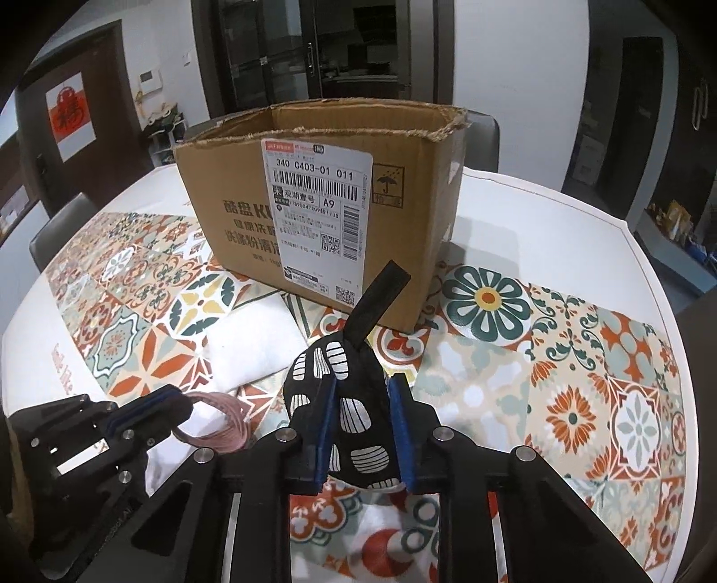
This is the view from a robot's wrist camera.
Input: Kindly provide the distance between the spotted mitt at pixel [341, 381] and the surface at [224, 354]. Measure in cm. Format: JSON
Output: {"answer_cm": 14.6}
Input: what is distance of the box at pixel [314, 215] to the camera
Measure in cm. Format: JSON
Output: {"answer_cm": 16.3}
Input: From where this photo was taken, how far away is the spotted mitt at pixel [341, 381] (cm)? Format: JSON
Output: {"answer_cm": 11.1}
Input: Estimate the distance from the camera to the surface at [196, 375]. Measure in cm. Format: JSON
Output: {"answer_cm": 20.2}
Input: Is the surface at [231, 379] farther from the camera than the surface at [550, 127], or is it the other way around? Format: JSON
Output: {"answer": "surface at [550, 127]"}
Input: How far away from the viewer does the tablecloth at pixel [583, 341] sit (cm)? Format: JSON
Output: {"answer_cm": 19.9}
